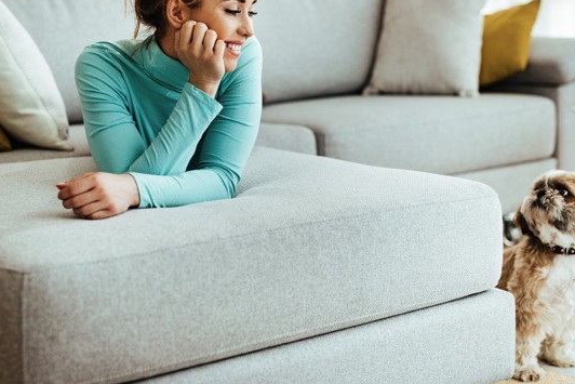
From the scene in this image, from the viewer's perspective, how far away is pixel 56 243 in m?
1.37

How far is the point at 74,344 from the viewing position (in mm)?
1313

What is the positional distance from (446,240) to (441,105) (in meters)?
1.55

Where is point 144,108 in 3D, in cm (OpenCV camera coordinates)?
(-30, -17, 191)

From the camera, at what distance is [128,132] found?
1.84 m

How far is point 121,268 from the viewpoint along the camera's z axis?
1347mm

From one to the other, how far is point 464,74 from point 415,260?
1.90 metres

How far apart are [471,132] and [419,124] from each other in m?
0.22

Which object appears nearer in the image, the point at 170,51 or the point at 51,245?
the point at 51,245

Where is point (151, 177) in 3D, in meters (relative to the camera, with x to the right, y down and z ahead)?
(-0.25, -0.03, 1.66)

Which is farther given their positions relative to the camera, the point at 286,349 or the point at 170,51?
the point at 170,51

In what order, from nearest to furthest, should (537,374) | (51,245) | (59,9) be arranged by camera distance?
(51,245) → (537,374) → (59,9)

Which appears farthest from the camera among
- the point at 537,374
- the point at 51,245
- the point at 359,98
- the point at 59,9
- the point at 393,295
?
the point at 359,98

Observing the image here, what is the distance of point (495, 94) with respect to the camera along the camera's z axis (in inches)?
136

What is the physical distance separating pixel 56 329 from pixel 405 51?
8.07ft

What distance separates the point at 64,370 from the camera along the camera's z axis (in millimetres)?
1312

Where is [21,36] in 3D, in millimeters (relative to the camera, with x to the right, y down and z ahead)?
(-713, -417, 2446)

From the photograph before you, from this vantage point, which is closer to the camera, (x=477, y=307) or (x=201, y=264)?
(x=201, y=264)

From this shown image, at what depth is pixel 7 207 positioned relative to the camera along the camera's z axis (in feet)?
5.37

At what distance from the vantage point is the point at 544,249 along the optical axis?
207cm

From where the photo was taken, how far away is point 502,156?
10.5 feet

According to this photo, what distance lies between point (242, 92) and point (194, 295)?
23.8 inches

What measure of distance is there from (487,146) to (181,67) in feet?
5.21
